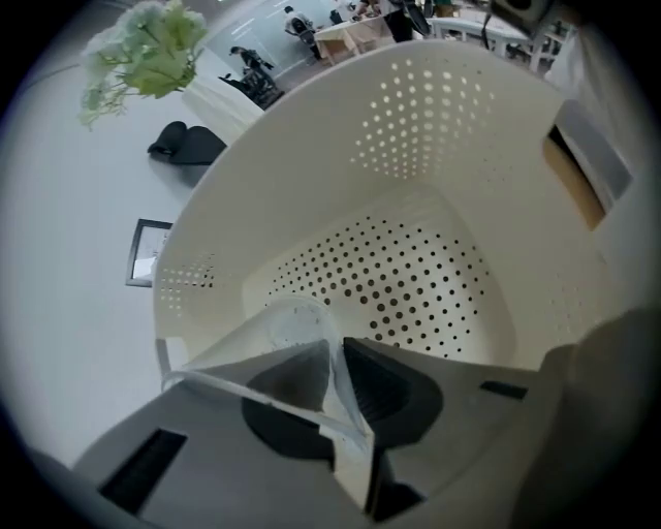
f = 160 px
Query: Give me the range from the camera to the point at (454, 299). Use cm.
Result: 14.5
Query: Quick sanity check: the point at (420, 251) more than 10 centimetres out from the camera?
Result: Yes
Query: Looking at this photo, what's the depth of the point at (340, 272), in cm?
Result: 20.4
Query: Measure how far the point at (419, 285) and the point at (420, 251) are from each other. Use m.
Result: 0.039
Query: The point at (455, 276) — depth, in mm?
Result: 148
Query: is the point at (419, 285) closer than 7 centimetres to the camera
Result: No
